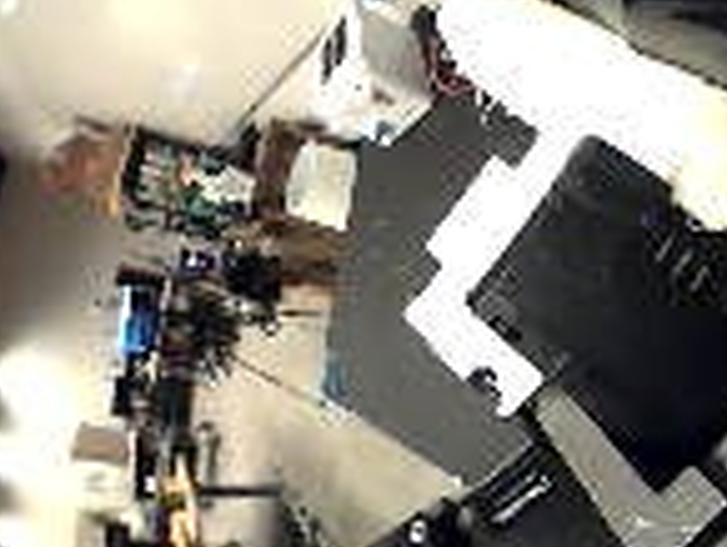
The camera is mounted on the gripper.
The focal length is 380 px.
Let me know the depth of pixel column 82, row 459.
Roughly 4.50 m

Need to know the nearer one: pixel column 203, row 102 or pixel column 117, row 273.
Pixel column 203, row 102

In terms of depth, which comes first from the camera: pixel column 107, row 338 or pixel column 318, row 333?
Pixel column 318, row 333

Which is closer to the camera if you compare pixel column 47, row 403 and pixel column 308, row 484?
Pixel column 308, row 484

Between pixel column 82, row 459 and pixel column 318, row 333, how far is it?
Roughly 4.64 m

What's the 3D distance pixel column 203, row 102 to pixel column 107, row 338?
Roughly 4.94 m

